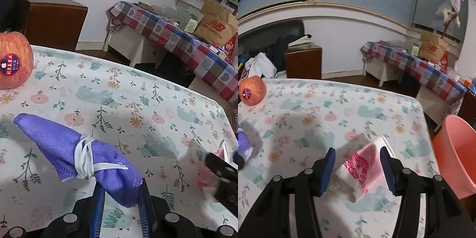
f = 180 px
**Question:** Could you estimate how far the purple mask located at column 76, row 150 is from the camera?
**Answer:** 10.9 centimetres.

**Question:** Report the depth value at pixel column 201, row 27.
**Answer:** 123.8 centimetres.

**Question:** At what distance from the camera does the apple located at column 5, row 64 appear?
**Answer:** 16.9 centimetres.

